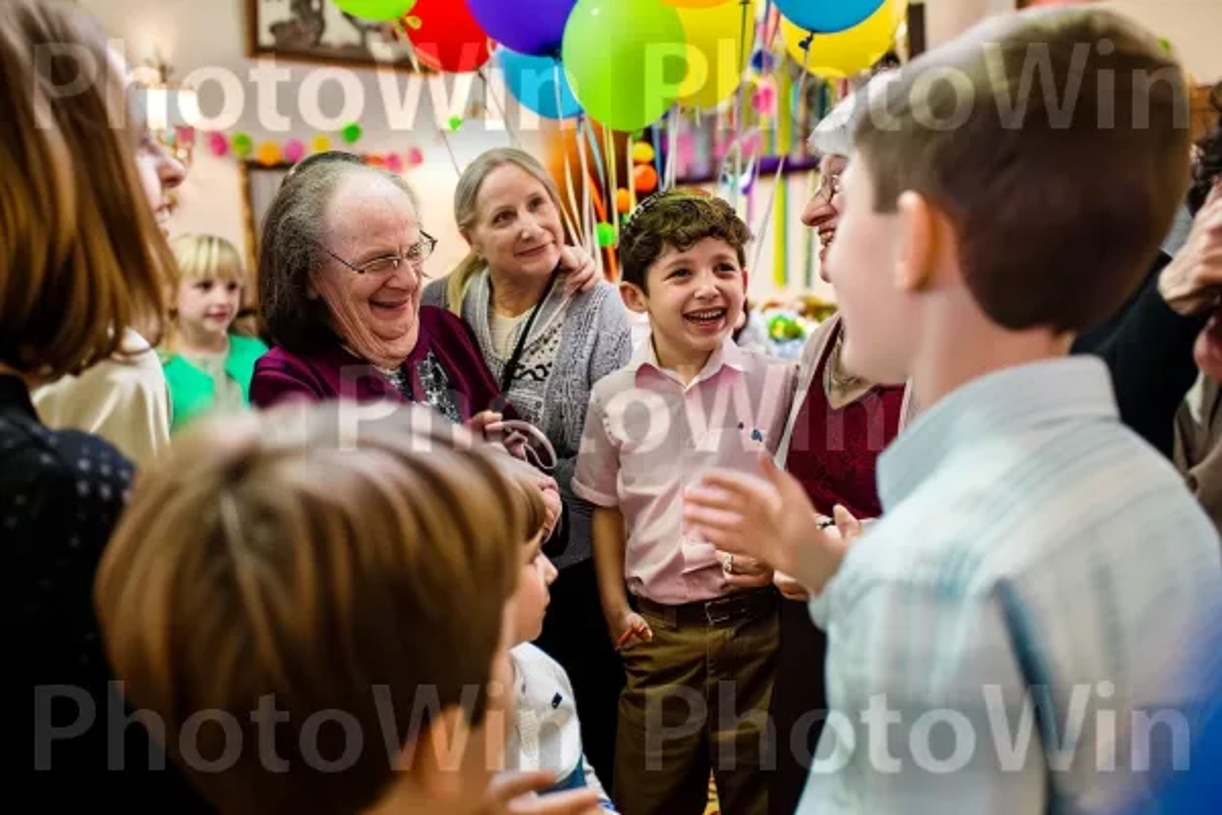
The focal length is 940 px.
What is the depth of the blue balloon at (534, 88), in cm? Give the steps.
Opposite edges: (498, 49), (583, 113)
Real span ≈ 29.3 cm
Apparent span = √((583 − 498)² + (113 − 49)²) = 106 px
Distance from the camera = focal length × real span / apparent span = 940 × 29.3 / 106 = 259.8 cm
